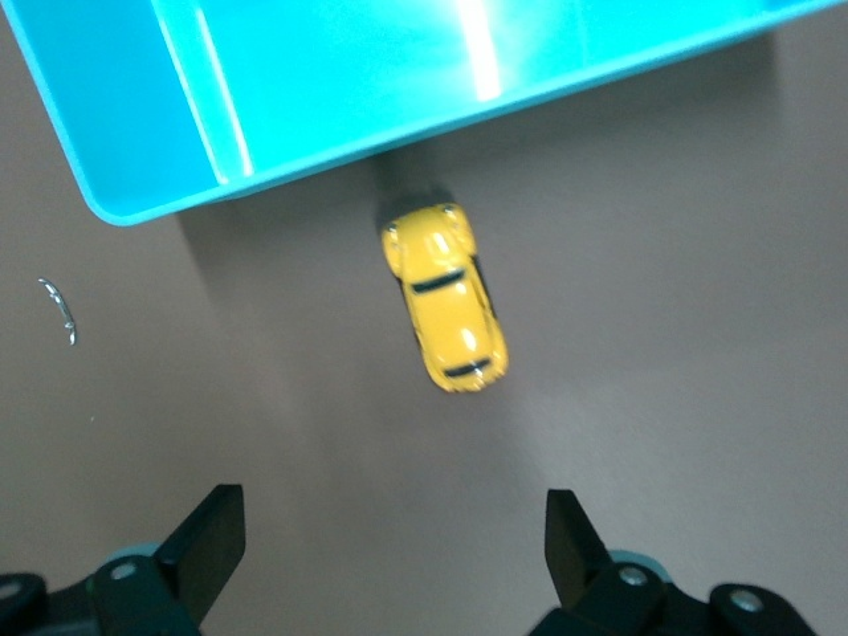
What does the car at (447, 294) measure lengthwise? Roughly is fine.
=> 10 centimetres
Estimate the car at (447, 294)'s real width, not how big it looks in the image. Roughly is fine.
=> 4 centimetres
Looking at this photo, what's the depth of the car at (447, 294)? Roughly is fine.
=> 26 centimetres
